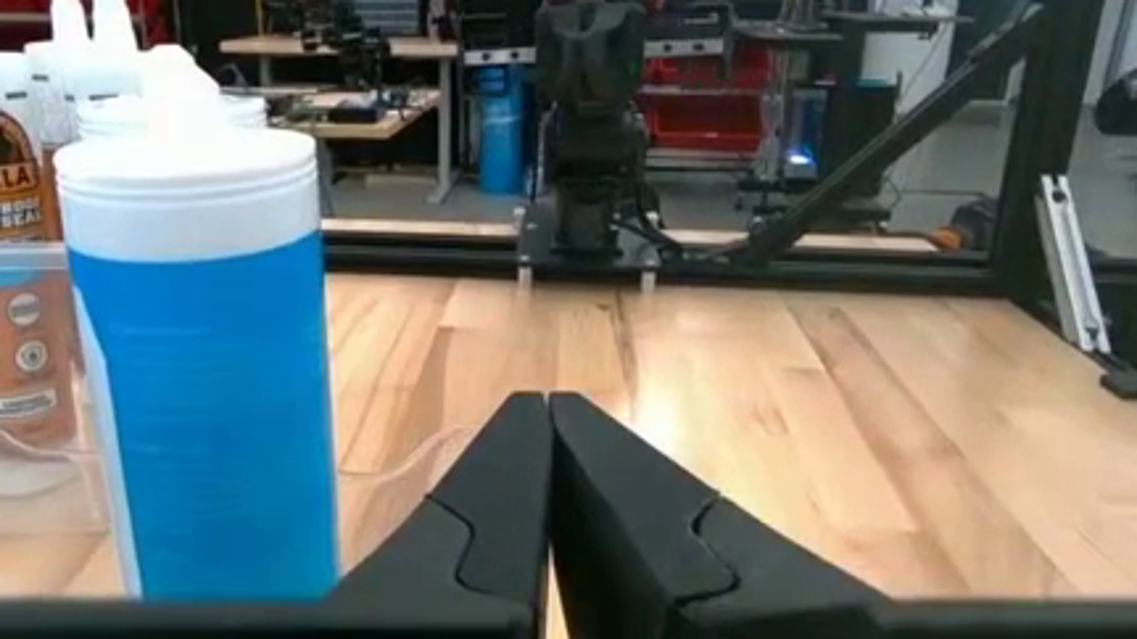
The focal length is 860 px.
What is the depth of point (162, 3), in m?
5.162
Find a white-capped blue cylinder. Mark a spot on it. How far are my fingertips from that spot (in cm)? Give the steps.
Where the fingertips would meet: pixel (550, 438), depth ≈ 11.0 cm
White-capped blue cylinder: pixel (185, 204), depth ≈ 14.9 cm
Forward = object depth − fingertip depth = 14.9 − 11.0 = 3.9 cm
Right of the fingertips ≈ -6.0 cm
Down from the fingertips ≈ -3.4 cm
Total distance = √(forward² + right² + down²) = √(3.9² + (-6.0)² + (-3.4)²) = 7.9 cm
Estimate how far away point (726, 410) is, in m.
0.536
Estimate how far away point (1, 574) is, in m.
0.383
